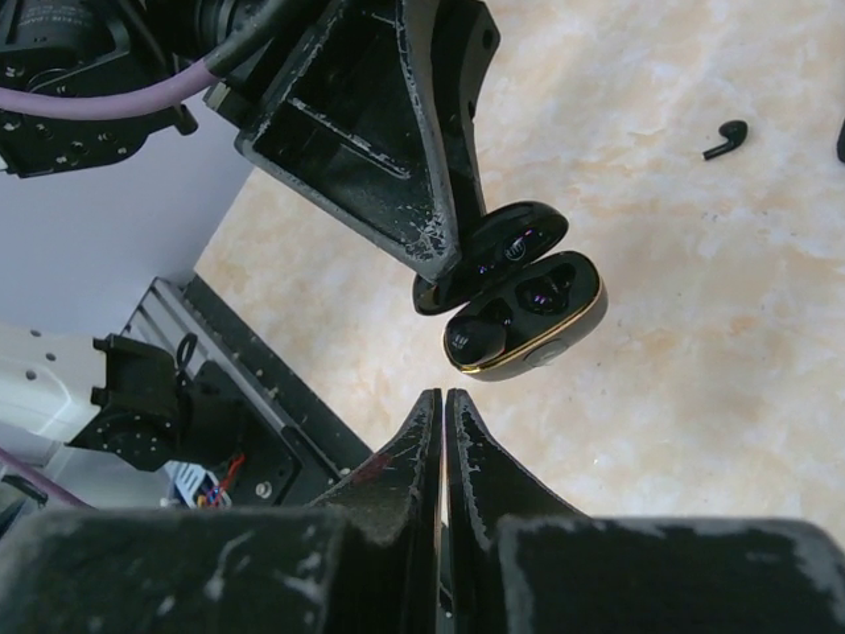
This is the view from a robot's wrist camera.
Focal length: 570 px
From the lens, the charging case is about 0.170 m away.
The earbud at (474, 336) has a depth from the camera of 0.175 m.
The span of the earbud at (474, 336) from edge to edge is 0.019 m.
